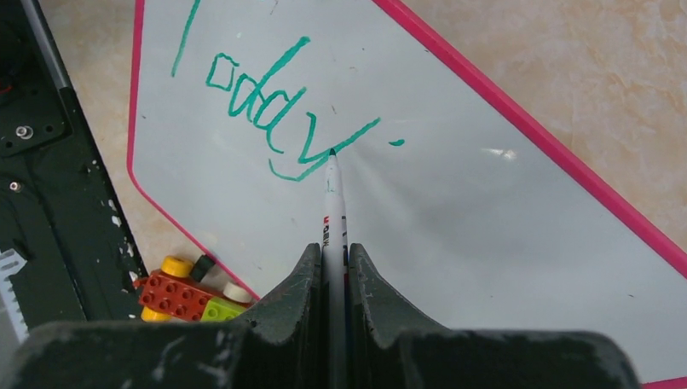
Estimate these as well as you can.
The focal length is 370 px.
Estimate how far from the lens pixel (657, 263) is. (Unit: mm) 151 mm
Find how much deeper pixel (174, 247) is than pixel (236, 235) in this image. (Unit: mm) 67 mm
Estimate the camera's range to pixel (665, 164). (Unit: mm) 385 mm
